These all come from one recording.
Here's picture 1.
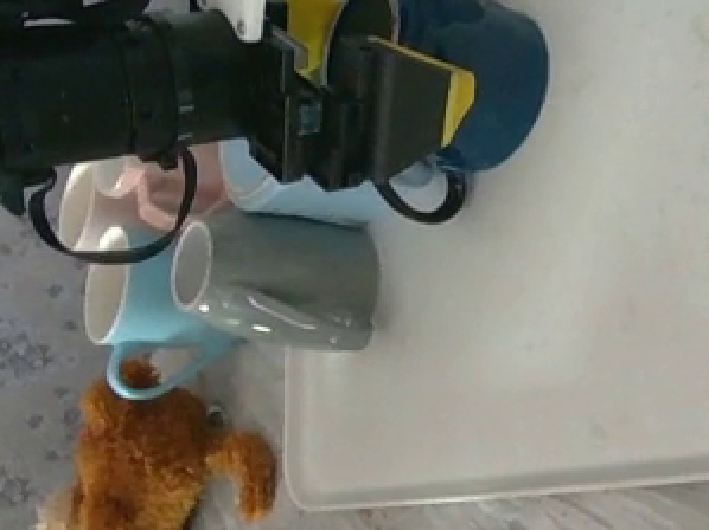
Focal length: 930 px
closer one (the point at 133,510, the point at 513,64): The point at 513,64
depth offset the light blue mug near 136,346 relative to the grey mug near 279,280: 0.131 meters
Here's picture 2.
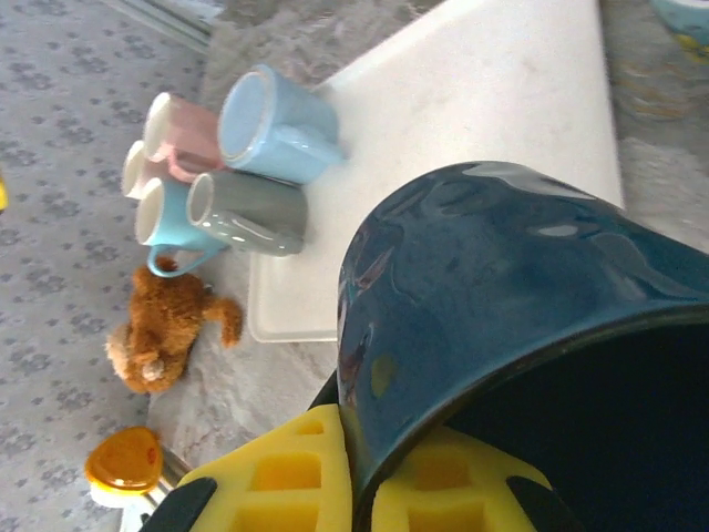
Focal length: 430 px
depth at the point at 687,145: 0.230 meters
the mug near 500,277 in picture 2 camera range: 0.065 meters
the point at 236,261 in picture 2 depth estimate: 0.560 meters
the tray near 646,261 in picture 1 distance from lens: 0.387 meters
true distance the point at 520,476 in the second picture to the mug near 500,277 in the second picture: 0.029 meters
